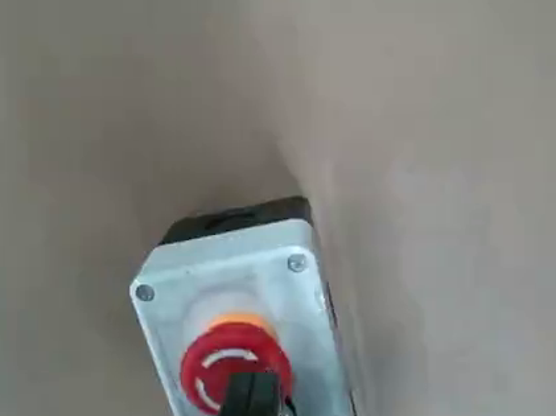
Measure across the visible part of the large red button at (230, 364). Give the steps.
Physical span ≈ 3.7 cm
Endpoints: (180, 373), (287, 355)
Span in pixels = √((287 - 180)² + (373 - 355)²) = 109 px
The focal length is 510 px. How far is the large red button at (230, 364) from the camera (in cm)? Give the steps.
Depth = focal length × physical span / span in pixels = 510 × 3.7 / 109 = 17.3 cm
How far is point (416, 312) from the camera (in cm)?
26.6
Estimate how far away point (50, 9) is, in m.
0.220
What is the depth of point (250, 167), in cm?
24.2
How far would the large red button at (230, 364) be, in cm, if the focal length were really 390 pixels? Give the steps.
Depth = focal length × physical span / span in pixels = 390 × 3.7 / 109 = 13.2 cm
